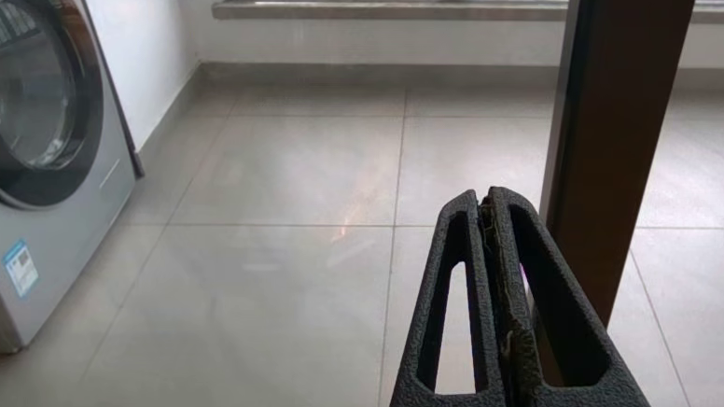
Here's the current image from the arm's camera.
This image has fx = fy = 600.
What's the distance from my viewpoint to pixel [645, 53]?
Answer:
20.0 inches, roughly.
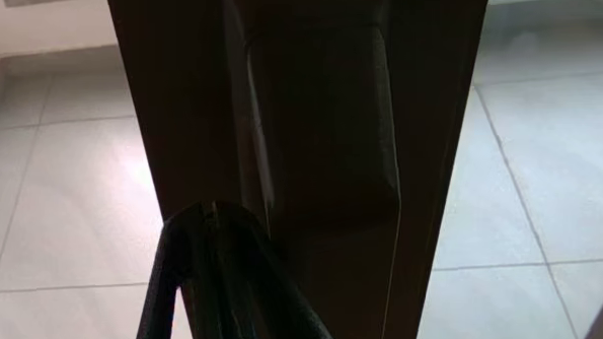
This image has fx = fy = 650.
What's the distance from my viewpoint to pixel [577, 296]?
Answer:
52.5 inches, roughly.
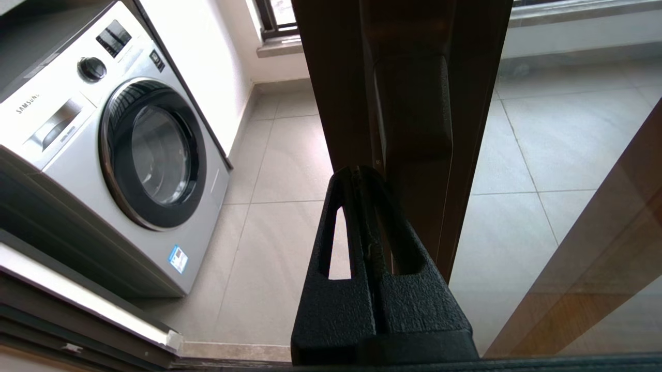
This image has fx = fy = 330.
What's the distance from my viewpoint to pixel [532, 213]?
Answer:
47.2 inches, roughly.
